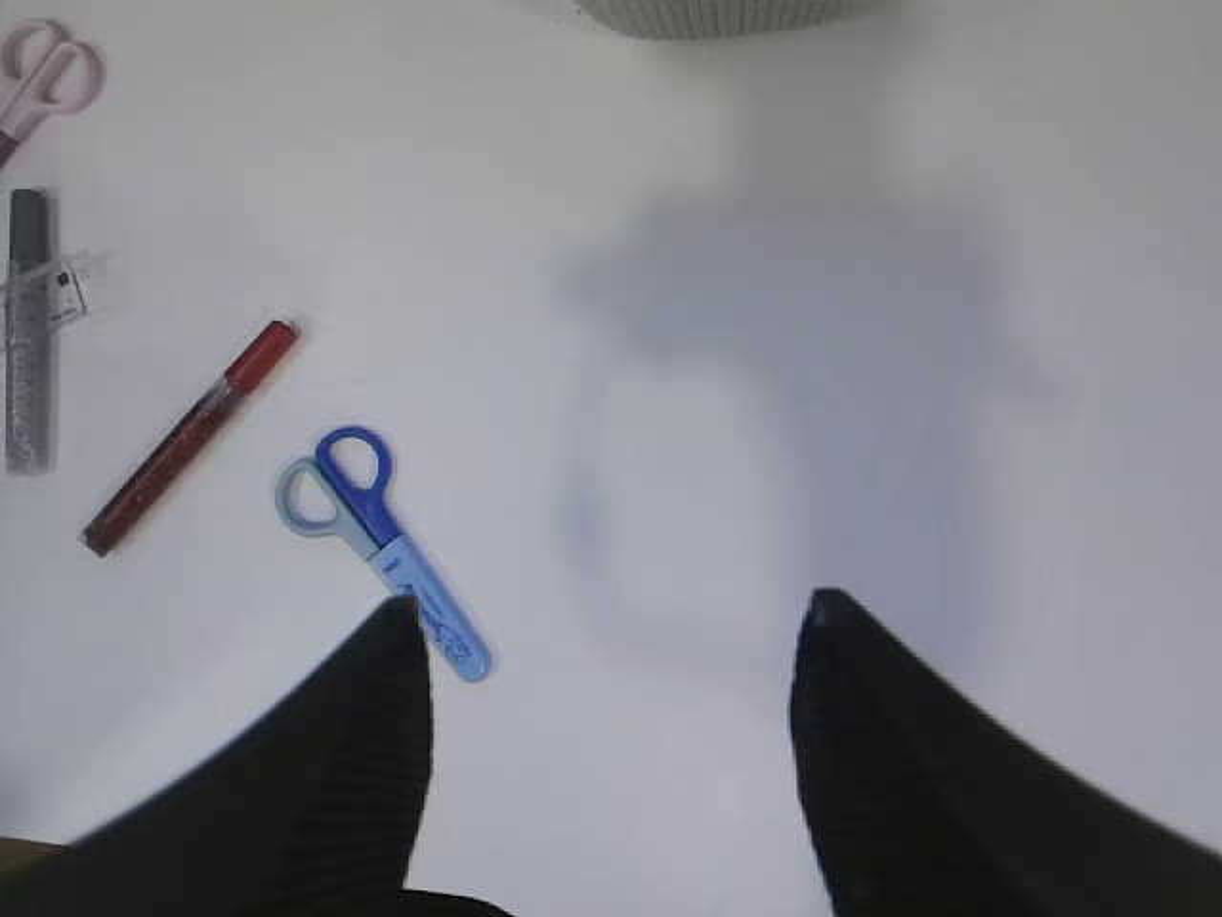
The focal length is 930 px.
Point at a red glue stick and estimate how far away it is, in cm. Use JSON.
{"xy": [188, 436], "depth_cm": 40.9}
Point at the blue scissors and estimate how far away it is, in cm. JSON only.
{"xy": [373, 545], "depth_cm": 39.7}
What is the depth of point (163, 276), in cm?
43.0
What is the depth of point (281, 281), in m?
0.420
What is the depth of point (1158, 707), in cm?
35.2
